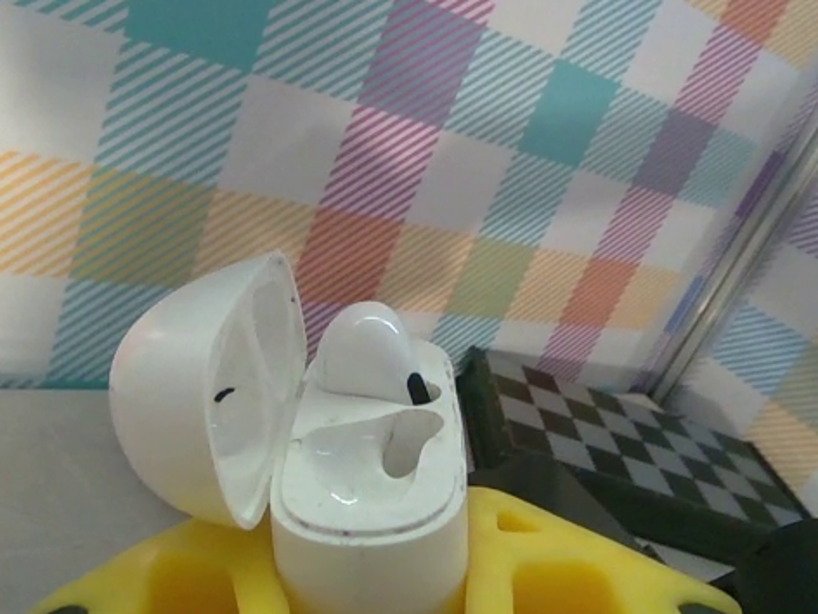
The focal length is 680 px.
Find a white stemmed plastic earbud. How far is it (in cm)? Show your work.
Pixel: (363, 359)
Endpoints: (373, 302), (373, 398)
Apparent size = 398 − 302 = 96 px
Physical size ≈ 1.3 cm
Distance = focal length × physical size ÷ apparent size = 680 × 1.3 ÷ 96 = 9.2 cm
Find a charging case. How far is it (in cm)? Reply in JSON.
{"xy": [229, 425], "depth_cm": 6.8}
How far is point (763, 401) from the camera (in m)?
0.850
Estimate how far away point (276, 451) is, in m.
0.074
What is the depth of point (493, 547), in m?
0.071
